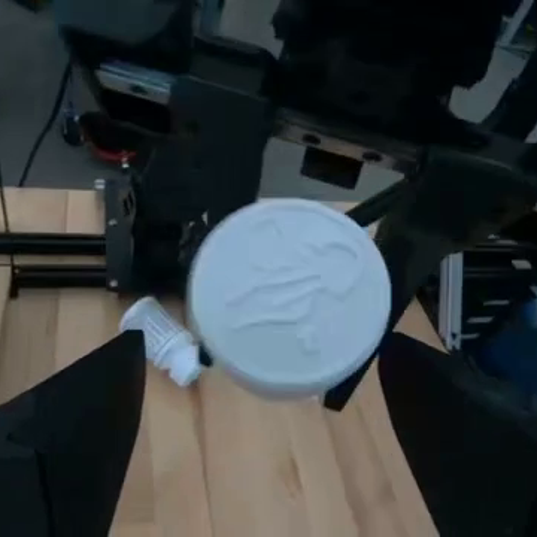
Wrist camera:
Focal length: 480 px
Query: What depth would a depth sensor at the camera report for the white cap seen at (290, 282)? Use a full sentence.
Result: The estimated depth of the white cap seen at (290, 282) from the camera is 4 inches.
Query: width check, the white cap seen at (290, 282) vs 0.65 inches: is it wider
(yes/no)
Result: yes
